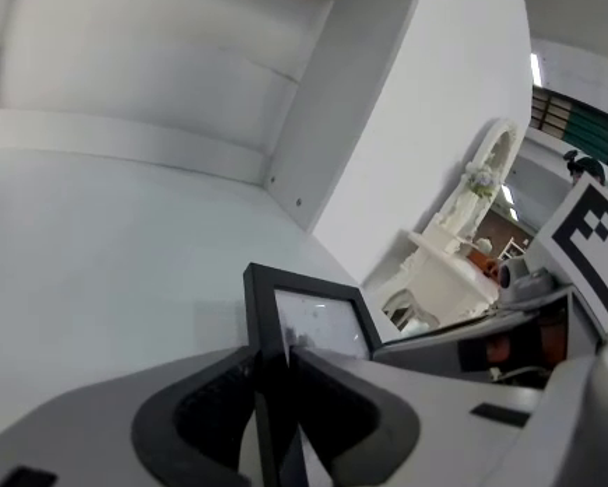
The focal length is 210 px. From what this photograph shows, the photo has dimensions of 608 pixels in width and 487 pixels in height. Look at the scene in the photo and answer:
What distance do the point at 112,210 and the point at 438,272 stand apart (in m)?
1.097

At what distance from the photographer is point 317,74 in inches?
15.04

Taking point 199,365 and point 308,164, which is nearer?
point 199,365

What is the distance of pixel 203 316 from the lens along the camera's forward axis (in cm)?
14.3

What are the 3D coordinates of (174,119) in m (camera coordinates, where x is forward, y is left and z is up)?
(0.351, 0.263, 0.264)

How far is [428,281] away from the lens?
92.1cm

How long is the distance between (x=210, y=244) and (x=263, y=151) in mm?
339

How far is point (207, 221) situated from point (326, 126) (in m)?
0.270

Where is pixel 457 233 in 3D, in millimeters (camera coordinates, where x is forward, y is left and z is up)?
(958, -763, 53)

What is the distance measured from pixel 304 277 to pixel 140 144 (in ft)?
1.345

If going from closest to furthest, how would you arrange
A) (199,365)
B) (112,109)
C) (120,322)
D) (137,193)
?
(199,365)
(120,322)
(137,193)
(112,109)

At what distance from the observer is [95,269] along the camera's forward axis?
0.120 m

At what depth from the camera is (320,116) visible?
0.372m

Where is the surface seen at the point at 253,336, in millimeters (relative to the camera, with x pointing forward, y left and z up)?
(108, 27, -52)

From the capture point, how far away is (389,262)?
108.7cm

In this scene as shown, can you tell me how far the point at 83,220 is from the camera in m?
0.148

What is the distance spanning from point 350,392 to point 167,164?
1.523ft

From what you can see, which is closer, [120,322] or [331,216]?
[120,322]

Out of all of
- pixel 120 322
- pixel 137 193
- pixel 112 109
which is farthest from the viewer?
pixel 112 109

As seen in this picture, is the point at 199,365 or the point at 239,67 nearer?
the point at 199,365

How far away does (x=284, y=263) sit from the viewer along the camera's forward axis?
0.260 meters

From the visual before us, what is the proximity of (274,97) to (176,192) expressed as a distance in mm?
327

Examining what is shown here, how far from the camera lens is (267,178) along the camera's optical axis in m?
0.499
